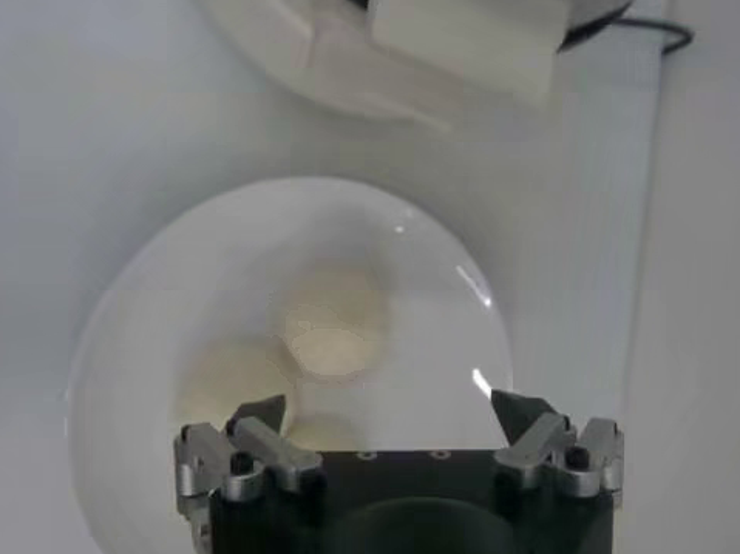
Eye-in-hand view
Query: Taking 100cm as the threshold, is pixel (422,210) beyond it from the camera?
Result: No.
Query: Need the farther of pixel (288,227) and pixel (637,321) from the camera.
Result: pixel (637,321)
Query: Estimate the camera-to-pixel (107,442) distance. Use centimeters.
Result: 30
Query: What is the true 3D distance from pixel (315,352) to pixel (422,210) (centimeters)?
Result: 14
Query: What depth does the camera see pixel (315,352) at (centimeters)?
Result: 36
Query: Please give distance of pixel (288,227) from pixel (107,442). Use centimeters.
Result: 17
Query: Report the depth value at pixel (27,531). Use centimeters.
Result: 30
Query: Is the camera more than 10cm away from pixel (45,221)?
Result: Yes.
